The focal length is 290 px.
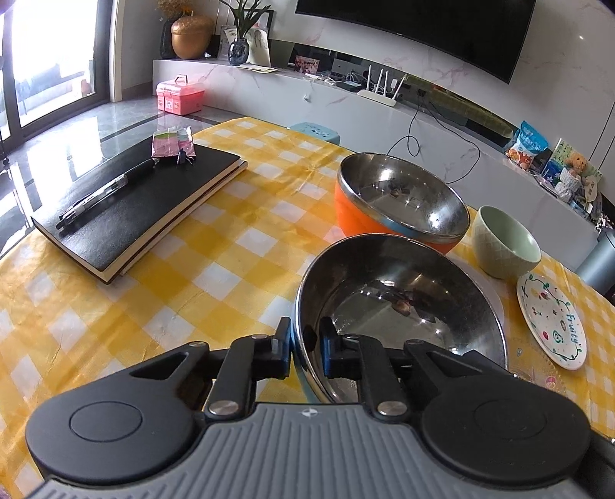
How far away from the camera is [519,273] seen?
247mm

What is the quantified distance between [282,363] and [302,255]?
150 millimetres

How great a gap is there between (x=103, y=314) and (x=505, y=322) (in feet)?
1.141

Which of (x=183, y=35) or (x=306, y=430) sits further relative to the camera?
(x=183, y=35)

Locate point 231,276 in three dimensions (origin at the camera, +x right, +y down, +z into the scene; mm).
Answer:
(-58, 15, 210)

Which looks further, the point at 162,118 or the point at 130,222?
the point at 162,118

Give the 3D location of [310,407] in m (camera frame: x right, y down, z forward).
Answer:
(0.001, 0.035, 0.061)

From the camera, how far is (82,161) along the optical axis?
0.998m

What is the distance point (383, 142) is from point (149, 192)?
1.255 m

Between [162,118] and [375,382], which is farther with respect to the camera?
[162,118]

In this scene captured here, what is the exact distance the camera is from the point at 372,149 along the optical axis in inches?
51.55

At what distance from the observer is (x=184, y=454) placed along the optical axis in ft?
0.139

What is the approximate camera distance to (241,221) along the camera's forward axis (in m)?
0.256

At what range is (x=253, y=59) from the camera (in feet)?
4.479

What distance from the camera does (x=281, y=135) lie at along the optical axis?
1.362 ft

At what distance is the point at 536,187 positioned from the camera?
3.367 ft

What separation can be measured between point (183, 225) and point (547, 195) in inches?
59.89

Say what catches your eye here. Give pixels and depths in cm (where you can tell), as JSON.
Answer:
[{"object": "blue-sided steel bowl", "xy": [399, 307], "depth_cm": 18.0}, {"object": "green ceramic bowl", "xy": [503, 242]}, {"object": "pink packet", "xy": [173, 142], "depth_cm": 28.9}, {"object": "yellow checked tablecloth", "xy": [230, 249], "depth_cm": 22.8}, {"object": "pink box", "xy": [178, 94], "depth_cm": 128.5}, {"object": "pen", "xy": [103, 192], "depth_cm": 20.6}]
